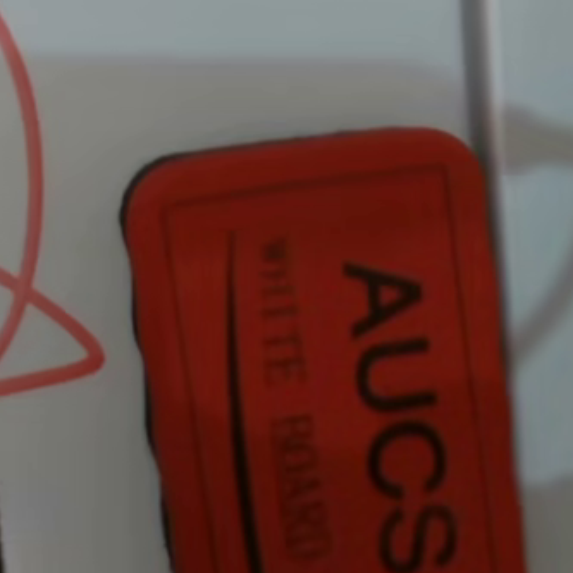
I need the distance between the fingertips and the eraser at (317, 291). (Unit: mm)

51 millimetres.

